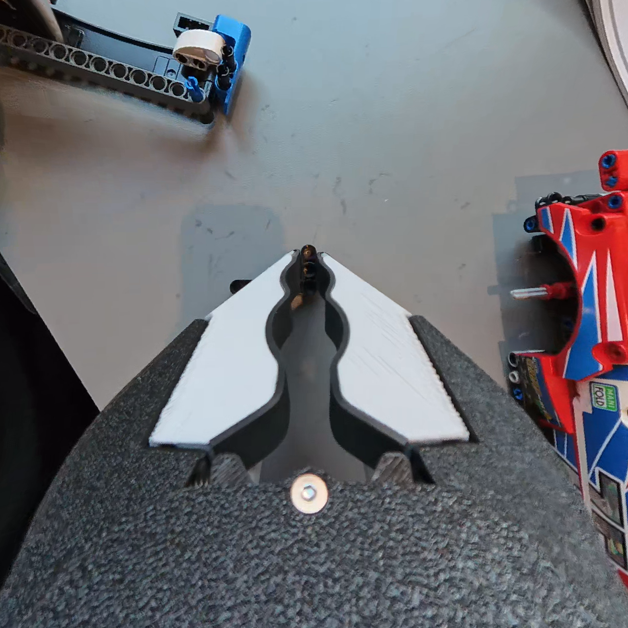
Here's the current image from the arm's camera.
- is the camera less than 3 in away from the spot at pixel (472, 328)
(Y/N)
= N
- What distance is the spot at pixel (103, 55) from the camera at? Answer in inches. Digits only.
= 5.5
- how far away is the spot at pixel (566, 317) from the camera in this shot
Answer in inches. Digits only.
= 5.9
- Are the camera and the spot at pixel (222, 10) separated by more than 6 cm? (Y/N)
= Y
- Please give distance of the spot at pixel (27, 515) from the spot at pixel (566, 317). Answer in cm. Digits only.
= 28.1
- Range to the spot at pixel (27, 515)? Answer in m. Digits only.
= 0.172
